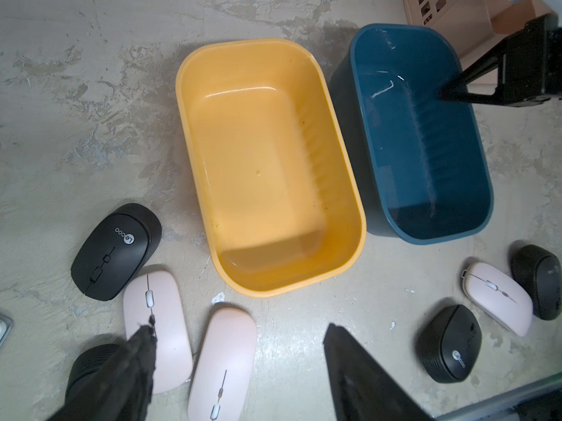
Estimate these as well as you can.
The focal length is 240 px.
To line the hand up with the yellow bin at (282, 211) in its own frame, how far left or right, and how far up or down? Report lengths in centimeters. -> right 4.5 centimetres and down 5.2 centimetres
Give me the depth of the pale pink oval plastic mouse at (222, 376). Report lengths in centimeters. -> 25.3 centimetres
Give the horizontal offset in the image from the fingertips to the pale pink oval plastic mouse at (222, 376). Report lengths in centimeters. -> left 2.6 centimetres
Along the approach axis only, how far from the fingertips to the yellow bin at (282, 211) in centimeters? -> 19.6 centimetres
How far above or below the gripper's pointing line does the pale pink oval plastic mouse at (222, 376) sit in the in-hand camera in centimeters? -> down 18.1 centimetres
